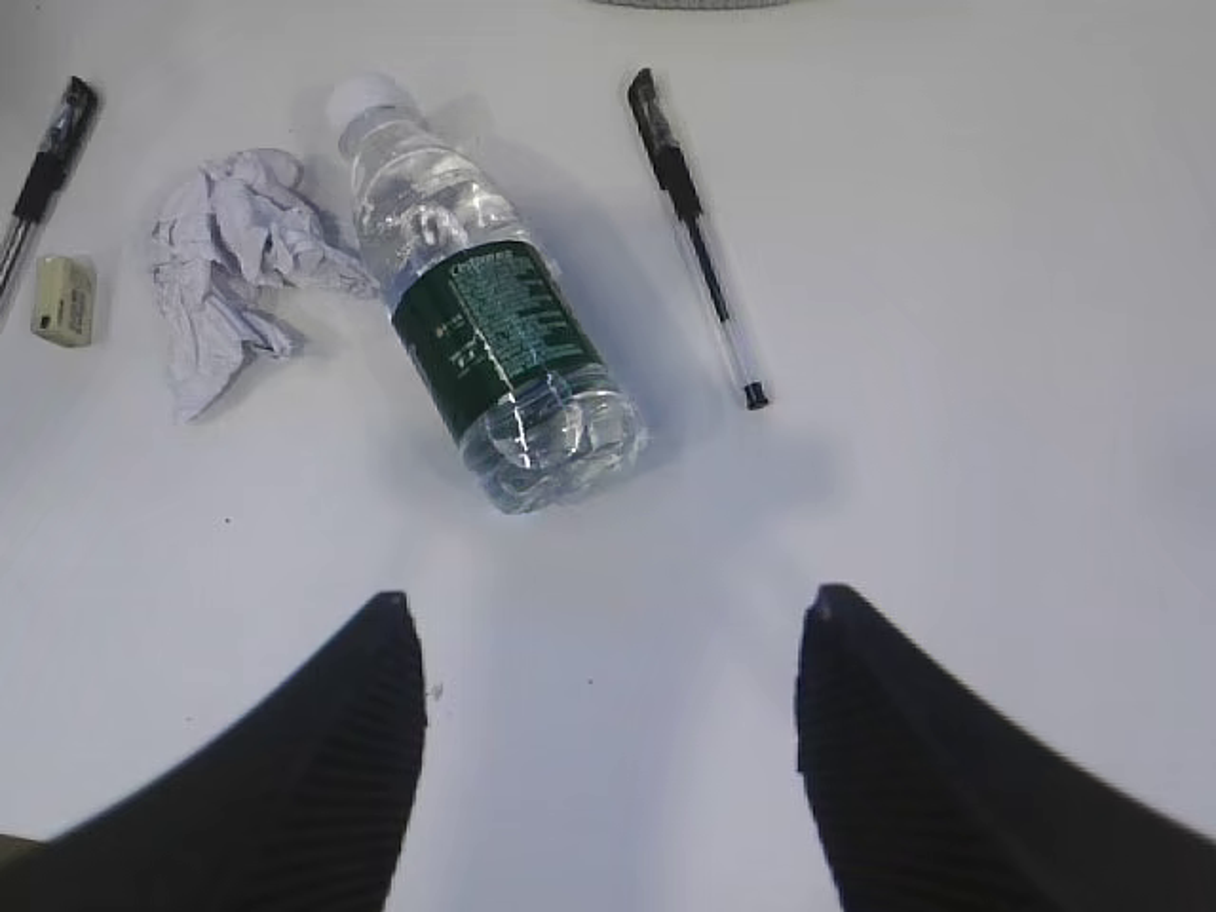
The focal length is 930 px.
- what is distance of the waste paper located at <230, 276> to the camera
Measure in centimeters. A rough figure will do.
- 37 centimeters
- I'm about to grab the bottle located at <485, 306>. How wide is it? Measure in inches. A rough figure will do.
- 2 inches
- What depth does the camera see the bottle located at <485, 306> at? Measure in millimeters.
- 314 millimeters
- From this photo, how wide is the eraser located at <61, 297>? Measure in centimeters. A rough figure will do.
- 2 centimeters
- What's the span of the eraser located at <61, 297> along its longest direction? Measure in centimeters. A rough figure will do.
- 4 centimeters
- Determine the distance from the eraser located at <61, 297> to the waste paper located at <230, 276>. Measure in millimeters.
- 71 millimeters
